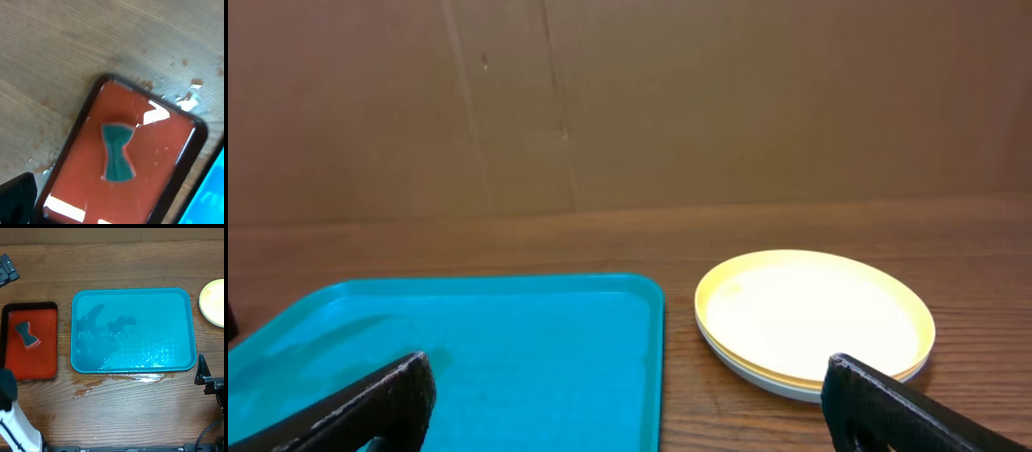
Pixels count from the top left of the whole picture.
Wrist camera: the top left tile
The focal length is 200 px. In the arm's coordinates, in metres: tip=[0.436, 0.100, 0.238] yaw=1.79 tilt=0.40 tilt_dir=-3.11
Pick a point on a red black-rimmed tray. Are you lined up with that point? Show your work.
Red black-rimmed tray: pixel (121, 112)
Going straight down, the gripper lands at: (123, 125)
Offset right in the image: about -0.002 m
Offset up in the image: about 0.018 m
Image right, in the arm's axes = (cos(yaw), sin(yaw)) = (cos(1.79), sin(1.79)) = (-0.217, 0.976)
Image up, in the arm's axes = (-sin(yaw), cos(yaw)) = (-0.976, -0.217)
Move = offset right * image right + offset up * image up = -0.002 * (-0.217, 0.976) + 0.018 * (-0.976, -0.217) = (-0.017, -0.006) m
Goal = tip + move = (0.436, 0.100) + (-0.017, -0.006) = (0.419, 0.094) m
Length of the move = sqrt((-0.017)^2 + (-0.006)^2) = 0.018 m
Lined up (within 0.02 m)? 0.018 < 0.02, so yes
